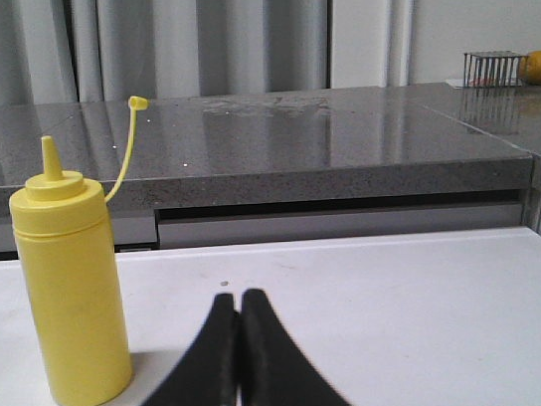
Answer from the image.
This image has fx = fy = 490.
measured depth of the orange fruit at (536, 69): 101cm
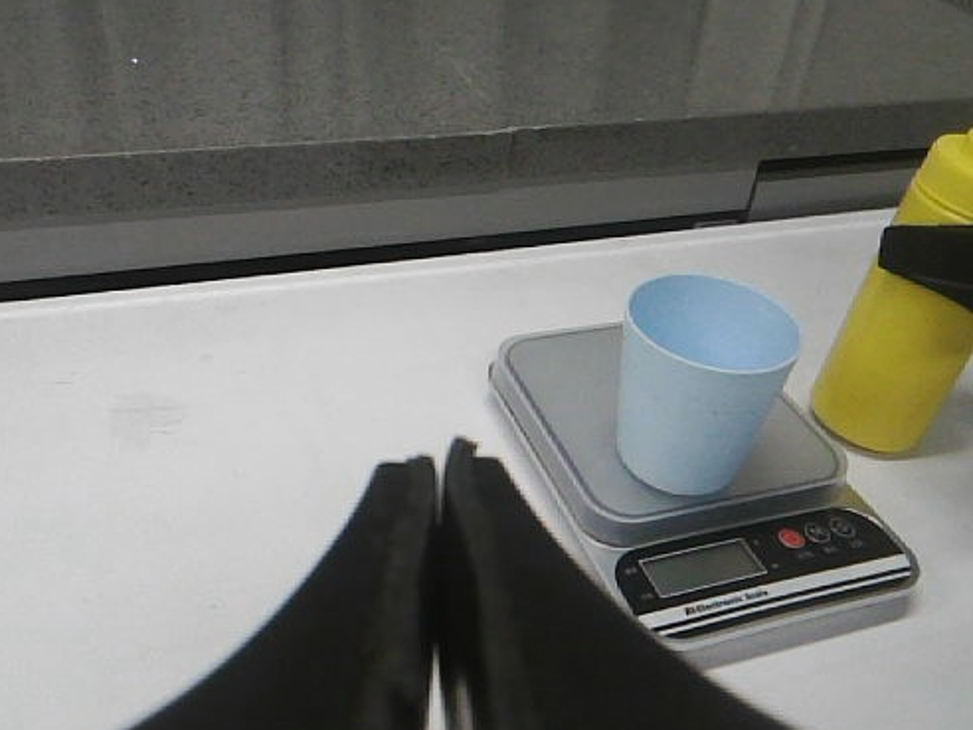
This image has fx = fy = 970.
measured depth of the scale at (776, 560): 44cm
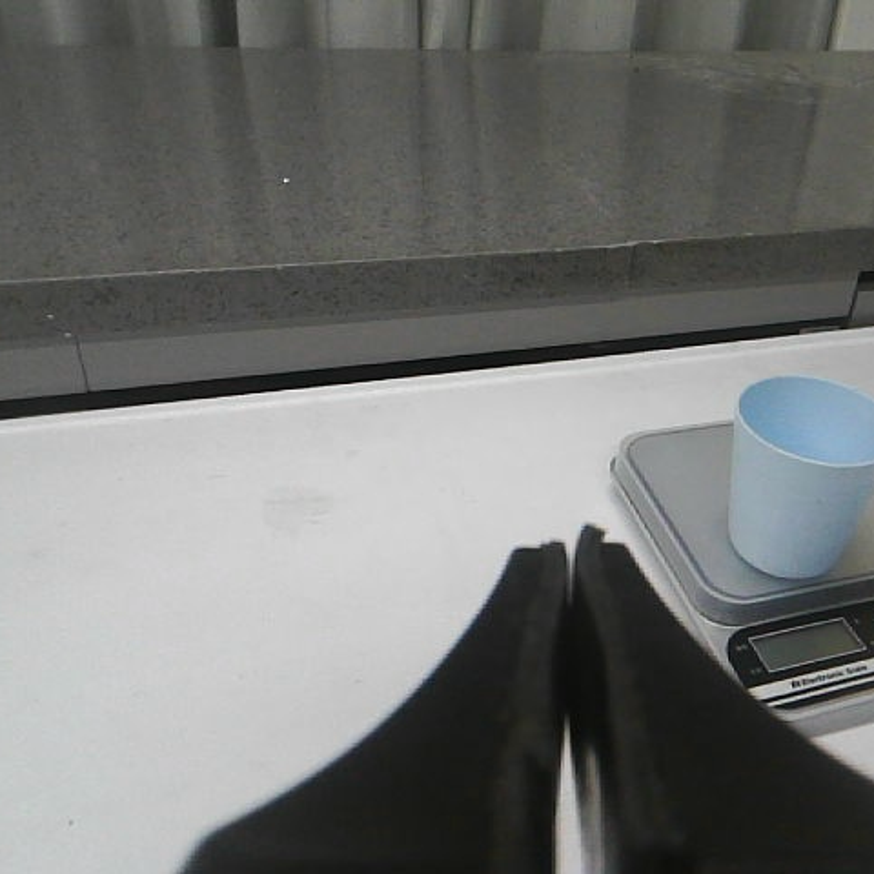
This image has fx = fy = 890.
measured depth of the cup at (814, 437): 47cm
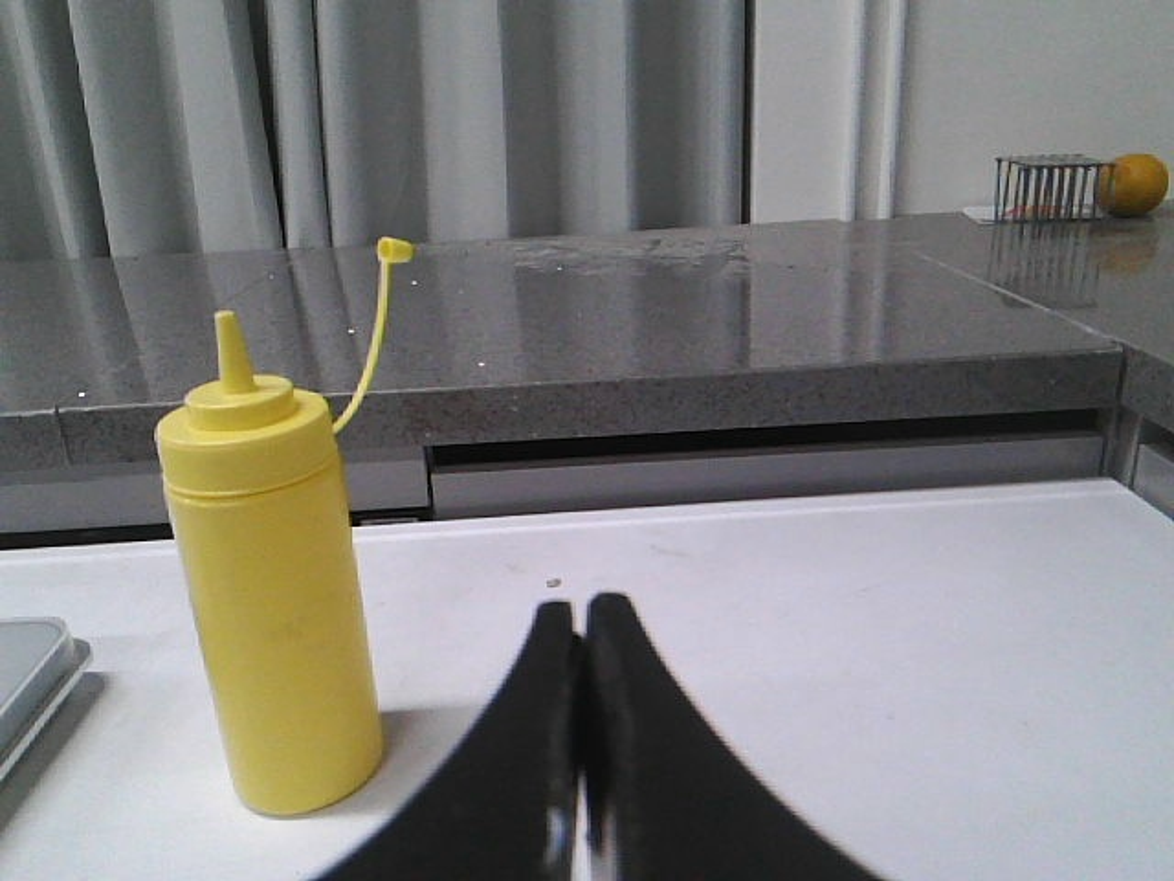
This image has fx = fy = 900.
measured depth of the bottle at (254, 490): 32cm
